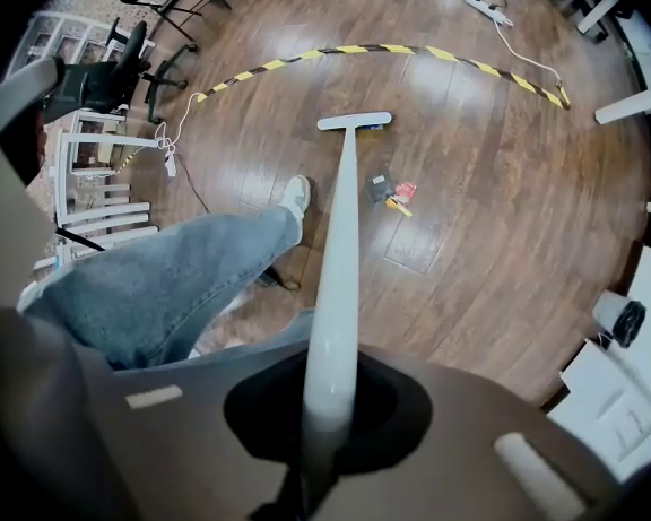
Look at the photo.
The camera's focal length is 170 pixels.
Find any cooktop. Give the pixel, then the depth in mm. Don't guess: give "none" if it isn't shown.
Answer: none
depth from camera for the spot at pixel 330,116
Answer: 508 millimeters
